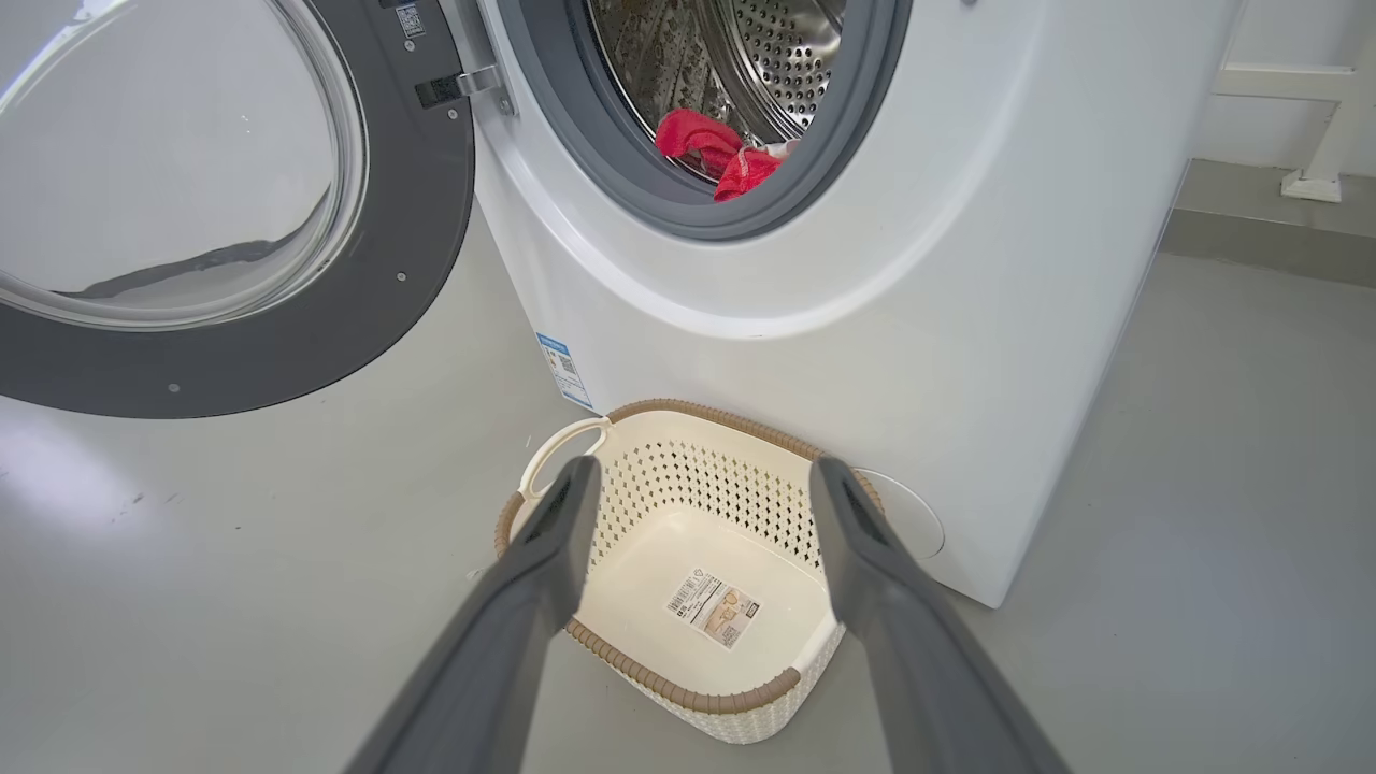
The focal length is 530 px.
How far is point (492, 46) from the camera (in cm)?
44.8
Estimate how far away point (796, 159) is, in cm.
32.0
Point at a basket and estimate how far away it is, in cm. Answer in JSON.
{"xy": [704, 619], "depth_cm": 47.5}
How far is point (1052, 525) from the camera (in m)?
0.494
